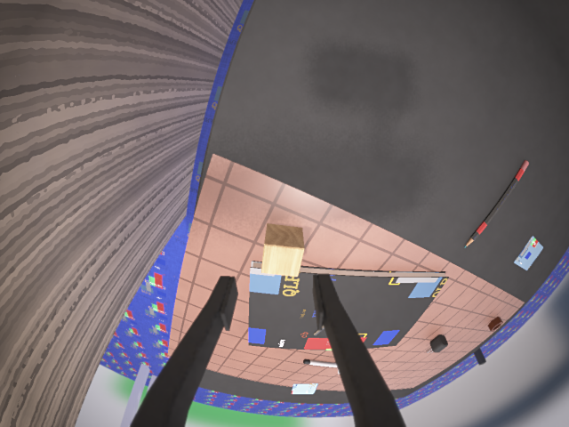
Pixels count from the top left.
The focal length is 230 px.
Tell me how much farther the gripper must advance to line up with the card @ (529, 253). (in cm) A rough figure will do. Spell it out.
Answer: nine centimetres
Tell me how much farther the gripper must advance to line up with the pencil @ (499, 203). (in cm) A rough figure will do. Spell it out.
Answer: seven centimetres
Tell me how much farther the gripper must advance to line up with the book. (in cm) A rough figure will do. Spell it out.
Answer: eight centimetres
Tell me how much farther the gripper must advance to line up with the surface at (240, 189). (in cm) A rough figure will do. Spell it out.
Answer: eight centimetres
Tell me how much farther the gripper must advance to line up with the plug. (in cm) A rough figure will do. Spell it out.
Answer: nine centimetres
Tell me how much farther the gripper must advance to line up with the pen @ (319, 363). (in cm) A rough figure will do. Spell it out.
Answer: eleven centimetres
